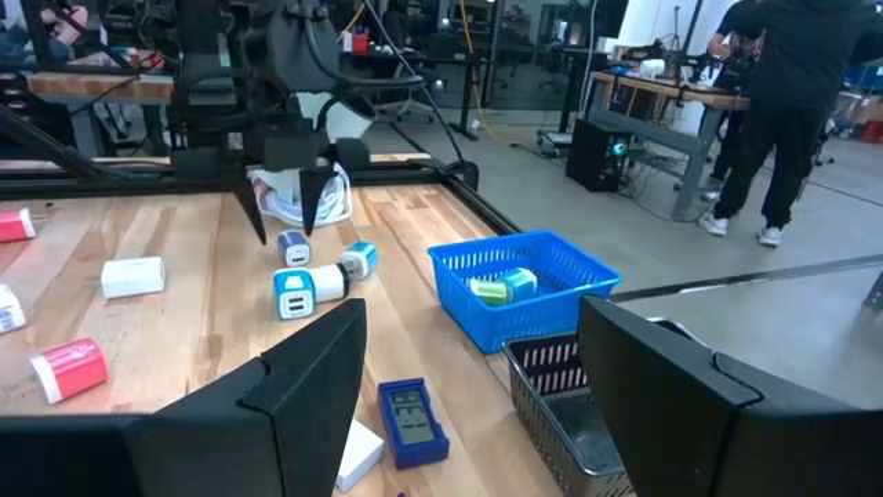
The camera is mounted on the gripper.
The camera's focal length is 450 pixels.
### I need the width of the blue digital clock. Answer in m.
The true width of the blue digital clock is 0.03 m.

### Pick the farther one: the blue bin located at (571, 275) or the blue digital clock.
In this photo, of the blue bin located at (571, 275) and the blue digital clock, the more distant one is the blue bin.

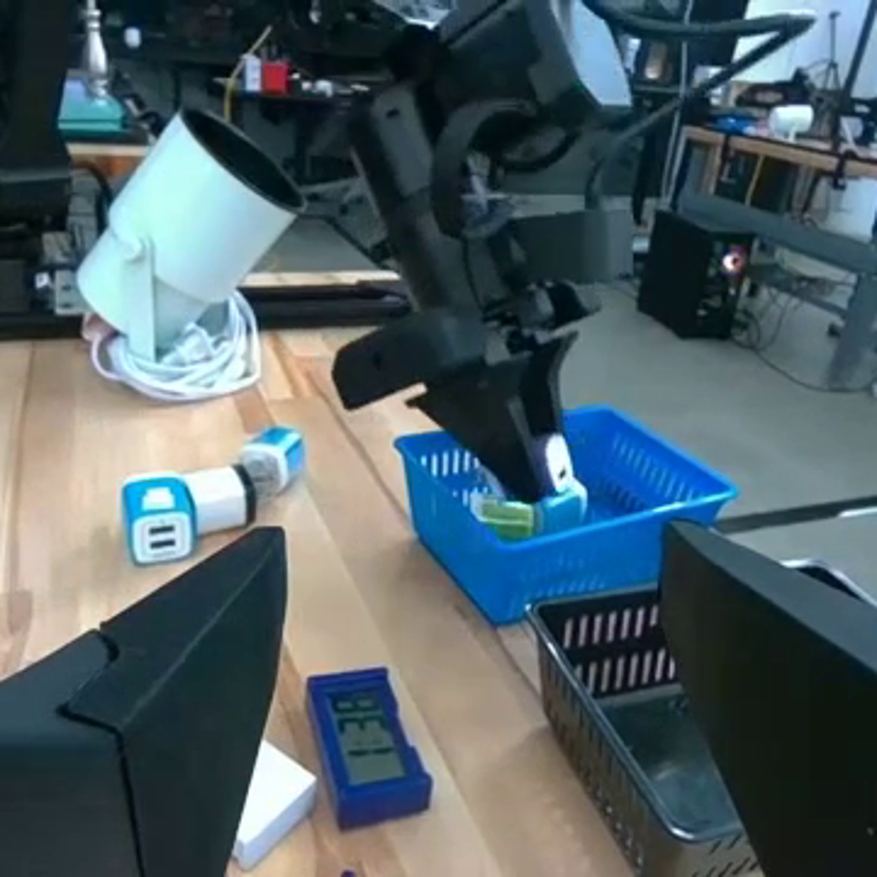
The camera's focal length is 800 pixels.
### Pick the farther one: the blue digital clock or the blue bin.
In this photo, of the blue digital clock and the blue bin, the more distant one is the blue bin.

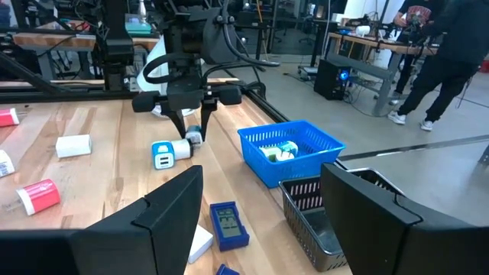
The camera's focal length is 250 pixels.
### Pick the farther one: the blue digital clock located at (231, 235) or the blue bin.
In this photo, of the blue digital clock located at (231, 235) and the blue bin, the more distant one is the blue bin.

